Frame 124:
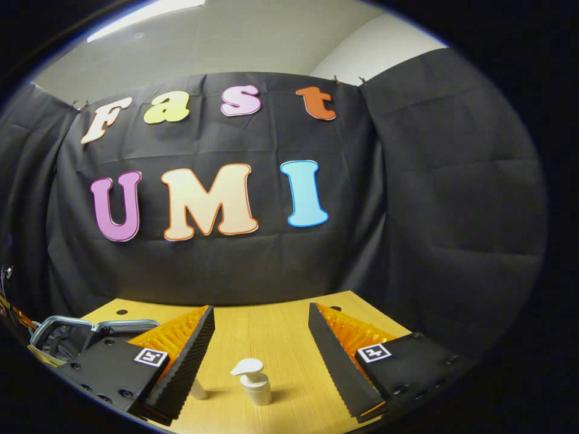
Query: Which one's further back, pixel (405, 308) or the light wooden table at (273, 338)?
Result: pixel (405, 308)
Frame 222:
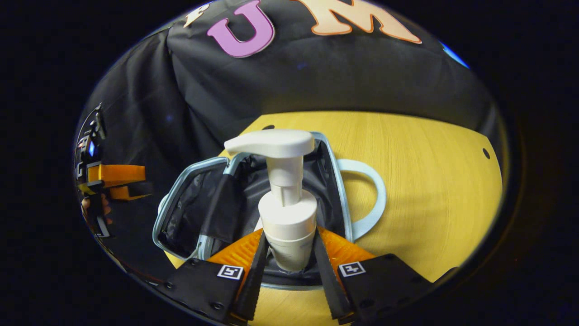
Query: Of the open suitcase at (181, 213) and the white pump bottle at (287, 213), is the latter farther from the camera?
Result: No.
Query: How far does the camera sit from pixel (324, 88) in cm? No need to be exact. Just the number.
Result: 40
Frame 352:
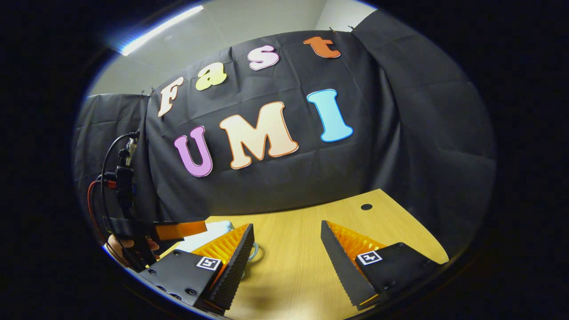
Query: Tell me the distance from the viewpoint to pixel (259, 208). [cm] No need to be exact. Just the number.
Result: 76
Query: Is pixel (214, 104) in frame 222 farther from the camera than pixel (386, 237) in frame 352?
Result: Yes.
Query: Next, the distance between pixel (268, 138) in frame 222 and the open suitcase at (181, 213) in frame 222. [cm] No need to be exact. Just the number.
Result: 36
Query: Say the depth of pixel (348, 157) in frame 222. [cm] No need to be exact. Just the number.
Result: 34
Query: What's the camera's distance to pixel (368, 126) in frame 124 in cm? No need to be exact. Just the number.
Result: 97
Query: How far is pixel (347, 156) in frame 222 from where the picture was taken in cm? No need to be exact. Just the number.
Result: 34
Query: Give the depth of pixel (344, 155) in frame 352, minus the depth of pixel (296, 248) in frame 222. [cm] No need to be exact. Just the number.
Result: 55
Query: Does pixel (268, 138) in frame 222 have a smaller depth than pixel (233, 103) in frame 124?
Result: Yes.
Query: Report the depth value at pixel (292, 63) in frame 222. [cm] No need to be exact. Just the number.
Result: 36
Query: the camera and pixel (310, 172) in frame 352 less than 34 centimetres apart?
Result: No.
